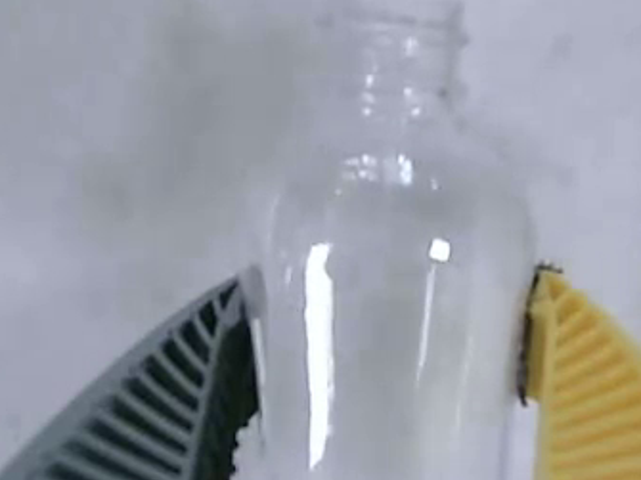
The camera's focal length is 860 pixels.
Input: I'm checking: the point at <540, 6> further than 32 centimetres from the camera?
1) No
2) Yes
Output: 1
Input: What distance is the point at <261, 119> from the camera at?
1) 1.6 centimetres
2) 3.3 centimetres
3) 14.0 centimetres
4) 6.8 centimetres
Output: 3
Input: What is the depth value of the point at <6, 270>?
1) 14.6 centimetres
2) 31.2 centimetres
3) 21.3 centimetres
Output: 1
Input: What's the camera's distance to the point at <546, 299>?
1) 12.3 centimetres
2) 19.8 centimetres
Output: 1
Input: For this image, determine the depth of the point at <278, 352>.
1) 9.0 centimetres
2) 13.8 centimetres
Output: 2
